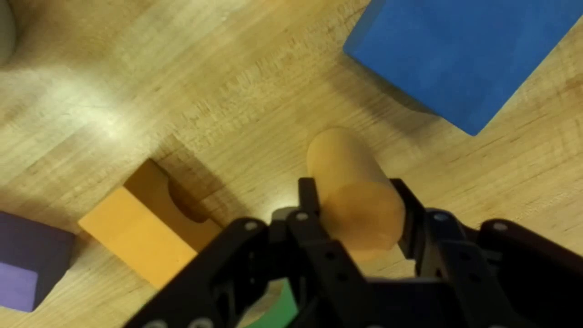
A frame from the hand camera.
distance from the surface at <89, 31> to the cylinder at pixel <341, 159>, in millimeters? About 151 millimeters.
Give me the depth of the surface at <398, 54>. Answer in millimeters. 148 millimeters or so.
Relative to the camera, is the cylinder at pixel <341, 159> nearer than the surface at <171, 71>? Yes.
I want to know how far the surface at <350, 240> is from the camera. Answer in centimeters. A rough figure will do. Somewhere near 14 centimeters.
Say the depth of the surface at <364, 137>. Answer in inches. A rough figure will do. It's 8 inches away.
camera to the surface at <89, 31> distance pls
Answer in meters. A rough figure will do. 0.18 meters or so.
